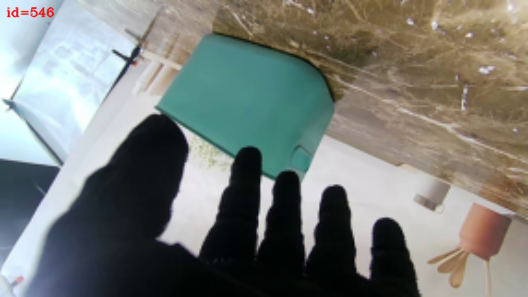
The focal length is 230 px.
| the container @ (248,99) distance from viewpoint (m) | 0.28 |
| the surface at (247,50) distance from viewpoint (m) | 0.30 |
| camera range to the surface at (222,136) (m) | 0.27 |
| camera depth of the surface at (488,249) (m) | 0.45 |
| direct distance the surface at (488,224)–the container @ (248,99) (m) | 0.57 |
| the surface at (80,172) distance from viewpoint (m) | 0.98 |
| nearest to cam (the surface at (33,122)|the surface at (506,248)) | surface at (506,248) |
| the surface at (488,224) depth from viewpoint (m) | 0.47 |
